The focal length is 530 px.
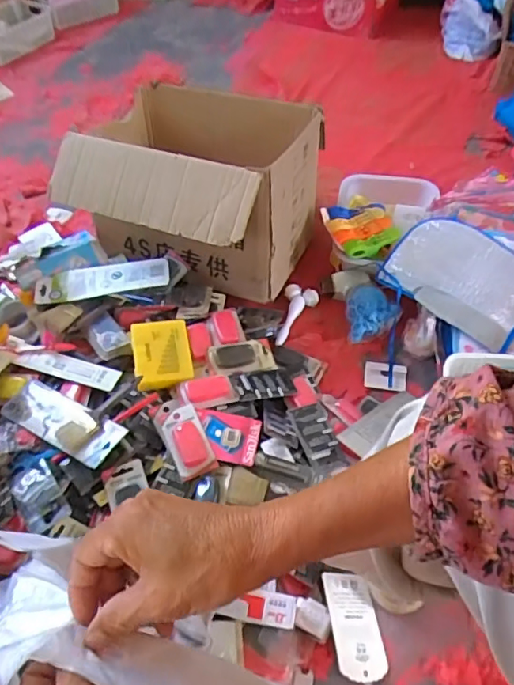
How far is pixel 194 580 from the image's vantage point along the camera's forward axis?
270 mm

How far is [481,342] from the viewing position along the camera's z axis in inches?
36.09

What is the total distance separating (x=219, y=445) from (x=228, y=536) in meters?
0.495

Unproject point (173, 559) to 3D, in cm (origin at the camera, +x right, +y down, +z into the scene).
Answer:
(-4.3, 11.2, 27.2)

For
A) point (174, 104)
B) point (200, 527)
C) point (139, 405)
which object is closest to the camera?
point (200, 527)

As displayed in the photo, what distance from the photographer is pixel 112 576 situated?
0.312 m

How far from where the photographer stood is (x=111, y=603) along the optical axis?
0.285m

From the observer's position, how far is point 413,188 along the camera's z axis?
1174mm

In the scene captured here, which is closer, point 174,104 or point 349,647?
point 349,647

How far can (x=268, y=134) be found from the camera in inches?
40.87

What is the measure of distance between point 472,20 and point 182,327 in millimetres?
1478

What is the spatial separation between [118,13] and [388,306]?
63.75 inches

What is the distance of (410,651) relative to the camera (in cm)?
68.1

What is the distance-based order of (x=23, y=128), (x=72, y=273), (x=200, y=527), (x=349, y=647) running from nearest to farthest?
(x=200, y=527) < (x=349, y=647) < (x=72, y=273) < (x=23, y=128)

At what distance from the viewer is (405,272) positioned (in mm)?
955

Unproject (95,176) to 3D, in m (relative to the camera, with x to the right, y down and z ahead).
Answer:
(-0.267, -0.273, 0.869)

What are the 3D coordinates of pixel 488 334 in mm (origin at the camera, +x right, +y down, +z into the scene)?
(406, -15, 925)

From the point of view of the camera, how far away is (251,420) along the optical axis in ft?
2.607

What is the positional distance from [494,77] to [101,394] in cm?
144.2

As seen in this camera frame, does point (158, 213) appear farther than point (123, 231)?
No

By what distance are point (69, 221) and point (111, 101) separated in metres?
0.603

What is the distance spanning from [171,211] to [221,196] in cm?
8.4

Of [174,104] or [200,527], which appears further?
[174,104]
